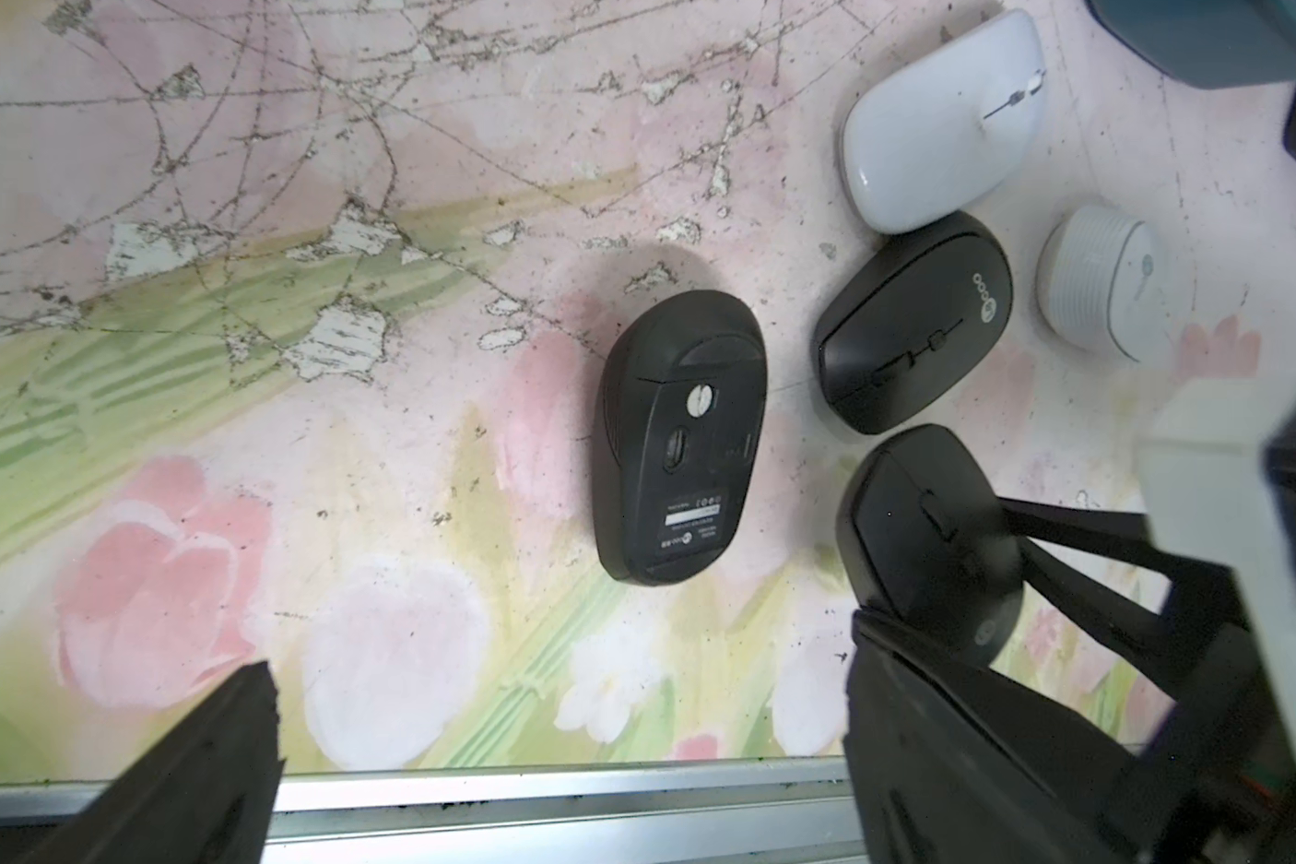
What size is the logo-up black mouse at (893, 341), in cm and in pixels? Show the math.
Actual size ≈ 8.9 cm
Edge pixels: (829, 406), (996, 239)
Size in the image = sqrt((996 - 829)^2 + (406 - 239)^2) = 236 px
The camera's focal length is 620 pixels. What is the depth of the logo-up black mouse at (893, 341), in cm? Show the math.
Depth = focal length * actual size / size in the image = 620 * 8.9 / 236 = 23.4 cm
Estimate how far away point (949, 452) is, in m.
0.216
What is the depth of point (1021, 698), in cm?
16.5
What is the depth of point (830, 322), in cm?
23.7
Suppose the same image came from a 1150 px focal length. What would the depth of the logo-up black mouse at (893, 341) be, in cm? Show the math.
Depth = focal length * actual size / size in the image = 1150 * 8.9 / 236 = 43.4 cm
